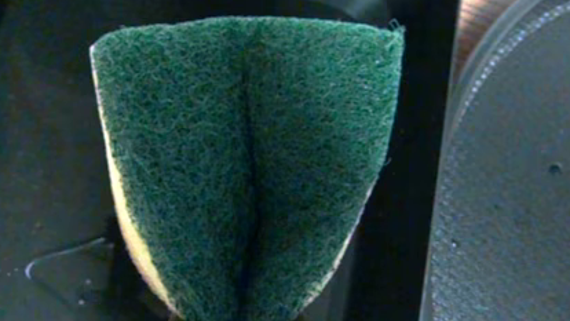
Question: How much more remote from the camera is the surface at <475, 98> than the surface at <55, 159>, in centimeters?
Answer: 6.0

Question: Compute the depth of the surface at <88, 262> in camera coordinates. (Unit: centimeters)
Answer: 17.0

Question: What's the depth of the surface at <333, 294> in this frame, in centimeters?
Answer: 19.8

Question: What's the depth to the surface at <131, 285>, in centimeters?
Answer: 17.3

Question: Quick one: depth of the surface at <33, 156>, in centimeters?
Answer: 16.9

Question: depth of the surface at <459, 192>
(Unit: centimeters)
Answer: 22.0

